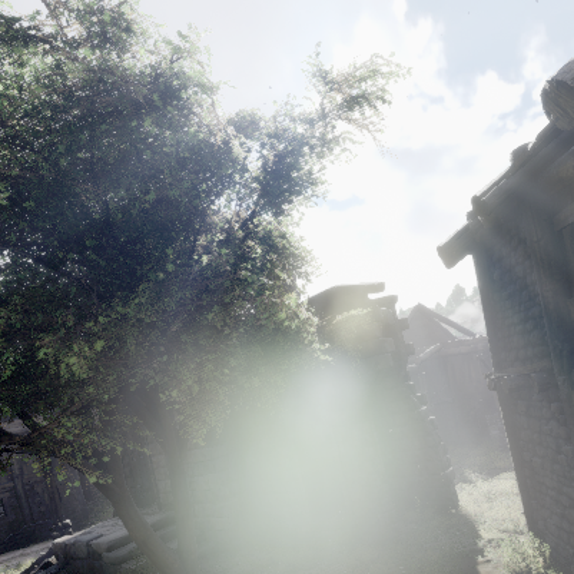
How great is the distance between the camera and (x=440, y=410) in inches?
985

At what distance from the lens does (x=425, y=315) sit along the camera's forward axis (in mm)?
32541

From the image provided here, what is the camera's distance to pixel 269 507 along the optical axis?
43.8 feet

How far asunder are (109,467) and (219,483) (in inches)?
235

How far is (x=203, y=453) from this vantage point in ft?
44.5

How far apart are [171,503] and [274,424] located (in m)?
4.65

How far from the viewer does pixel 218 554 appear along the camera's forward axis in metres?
12.6

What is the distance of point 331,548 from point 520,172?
1011cm

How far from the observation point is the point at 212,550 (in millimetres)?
12953

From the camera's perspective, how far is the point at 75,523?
72.7ft

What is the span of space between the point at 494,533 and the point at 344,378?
5339 mm

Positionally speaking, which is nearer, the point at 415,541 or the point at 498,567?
the point at 498,567

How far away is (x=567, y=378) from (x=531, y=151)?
3.24m

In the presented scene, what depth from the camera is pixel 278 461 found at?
519 inches

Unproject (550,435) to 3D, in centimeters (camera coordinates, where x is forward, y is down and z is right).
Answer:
(702, 253, 448)

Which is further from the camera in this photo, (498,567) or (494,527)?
(494,527)

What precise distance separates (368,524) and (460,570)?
10.7ft

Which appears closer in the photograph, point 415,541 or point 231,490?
point 415,541

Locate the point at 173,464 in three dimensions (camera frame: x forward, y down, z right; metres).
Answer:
(8.55, 3.38, -2.09)

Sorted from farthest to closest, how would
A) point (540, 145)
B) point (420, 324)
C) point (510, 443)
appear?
point (420, 324) → point (510, 443) → point (540, 145)

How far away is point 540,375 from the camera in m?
6.91

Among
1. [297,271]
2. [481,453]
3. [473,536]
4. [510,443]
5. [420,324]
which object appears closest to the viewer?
[510,443]

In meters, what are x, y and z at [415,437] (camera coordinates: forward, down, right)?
(13.71, 4.82, 4.12)
